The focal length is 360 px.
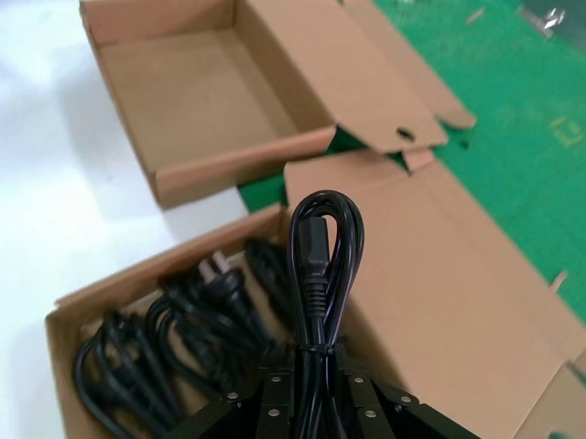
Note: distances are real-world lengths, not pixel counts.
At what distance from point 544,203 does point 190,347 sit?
417 millimetres

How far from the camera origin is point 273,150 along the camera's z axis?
0.33 m

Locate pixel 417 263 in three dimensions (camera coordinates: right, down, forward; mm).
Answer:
(108, 37, 317)

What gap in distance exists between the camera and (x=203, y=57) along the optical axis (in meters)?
0.44

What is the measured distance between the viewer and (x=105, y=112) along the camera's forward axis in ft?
1.25

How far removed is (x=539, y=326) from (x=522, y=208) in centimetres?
13.7

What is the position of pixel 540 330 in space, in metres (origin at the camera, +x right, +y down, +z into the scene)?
(0.232, 0.103, 0.336)

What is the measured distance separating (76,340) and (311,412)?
214 millimetres

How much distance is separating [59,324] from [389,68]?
0.46m

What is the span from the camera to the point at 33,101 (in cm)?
37.3

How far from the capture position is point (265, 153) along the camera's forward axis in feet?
1.07

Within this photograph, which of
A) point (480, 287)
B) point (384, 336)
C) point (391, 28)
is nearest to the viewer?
point (384, 336)

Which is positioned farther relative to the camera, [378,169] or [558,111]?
[558,111]

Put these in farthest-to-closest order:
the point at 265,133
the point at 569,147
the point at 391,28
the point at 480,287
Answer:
the point at 391,28
the point at 569,147
the point at 265,133
the point at 480,287

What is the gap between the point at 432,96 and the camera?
1.544ft

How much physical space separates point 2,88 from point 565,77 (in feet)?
2.41

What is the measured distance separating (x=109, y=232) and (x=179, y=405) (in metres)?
0.16

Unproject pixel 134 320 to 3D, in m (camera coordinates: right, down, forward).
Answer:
(-0.112, 0.069, 0.249)

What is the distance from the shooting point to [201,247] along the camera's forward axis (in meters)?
0.28

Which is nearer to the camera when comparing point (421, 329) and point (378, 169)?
point (421, 329)

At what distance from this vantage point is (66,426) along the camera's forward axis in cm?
20.7

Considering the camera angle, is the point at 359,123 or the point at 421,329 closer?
the point at 421,329

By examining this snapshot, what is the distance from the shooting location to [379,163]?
0.39 metres
